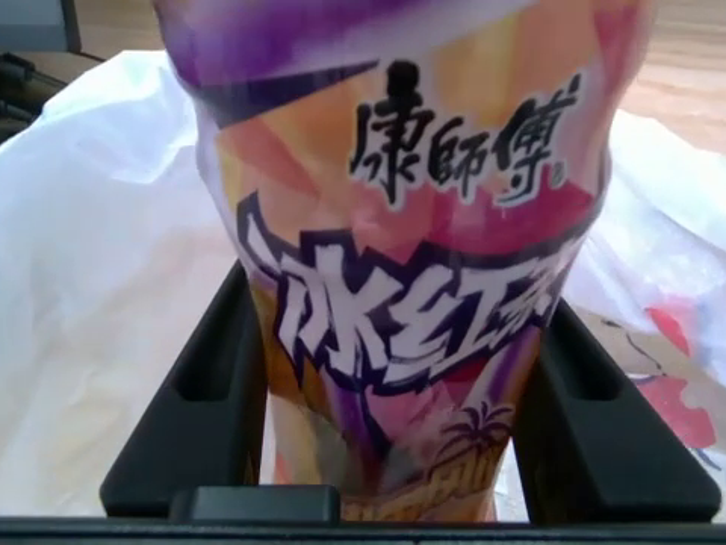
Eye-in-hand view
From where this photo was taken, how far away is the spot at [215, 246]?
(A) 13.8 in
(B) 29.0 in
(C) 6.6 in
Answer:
C
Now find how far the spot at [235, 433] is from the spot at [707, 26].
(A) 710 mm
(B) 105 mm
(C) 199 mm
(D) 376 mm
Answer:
D
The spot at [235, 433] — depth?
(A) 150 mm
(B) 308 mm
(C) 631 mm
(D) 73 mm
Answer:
D
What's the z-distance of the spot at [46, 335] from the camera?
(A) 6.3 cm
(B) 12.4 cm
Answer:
B
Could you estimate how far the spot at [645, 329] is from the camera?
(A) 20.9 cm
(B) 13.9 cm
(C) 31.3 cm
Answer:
A
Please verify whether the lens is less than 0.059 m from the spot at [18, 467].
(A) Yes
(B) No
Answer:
B
